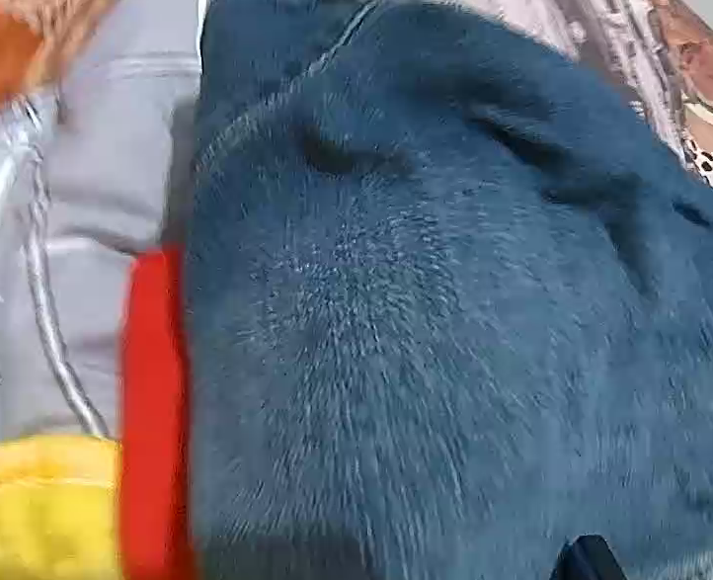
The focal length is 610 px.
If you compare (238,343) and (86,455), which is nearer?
(238,343)

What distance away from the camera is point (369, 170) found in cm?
13.0

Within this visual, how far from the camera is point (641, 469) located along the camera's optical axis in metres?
0.117

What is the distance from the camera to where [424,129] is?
0.134 metres

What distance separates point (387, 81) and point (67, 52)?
47.5 cm

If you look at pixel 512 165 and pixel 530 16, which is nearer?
pixel 512 165

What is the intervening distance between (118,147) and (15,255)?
5.8cm

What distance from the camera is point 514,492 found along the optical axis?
9.7 centimetres

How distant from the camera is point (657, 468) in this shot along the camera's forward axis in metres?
0.119

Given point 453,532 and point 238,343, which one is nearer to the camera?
point 453,532

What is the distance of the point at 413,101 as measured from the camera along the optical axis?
138mm

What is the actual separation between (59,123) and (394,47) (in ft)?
0.533

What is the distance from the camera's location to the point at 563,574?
9.3 cm

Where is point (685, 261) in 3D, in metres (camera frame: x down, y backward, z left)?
(-0.010, -0.137, -0.082)

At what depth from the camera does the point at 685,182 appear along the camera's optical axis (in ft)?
0.475

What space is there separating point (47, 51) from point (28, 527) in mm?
459

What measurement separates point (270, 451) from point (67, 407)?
0.400 feet

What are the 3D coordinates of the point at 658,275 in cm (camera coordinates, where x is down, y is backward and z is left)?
(-0.6, -13.3, -7.2)

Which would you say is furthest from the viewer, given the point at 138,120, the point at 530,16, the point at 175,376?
the point at 530,16

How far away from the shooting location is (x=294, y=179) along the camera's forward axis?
0.137 m

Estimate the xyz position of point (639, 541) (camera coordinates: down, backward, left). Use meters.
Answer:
(0.052, -0.111, -0.060)

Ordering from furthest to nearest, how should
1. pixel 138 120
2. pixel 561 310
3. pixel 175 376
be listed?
1. pixel 138 120
2. pixel 175 376
3. pixel 561 310
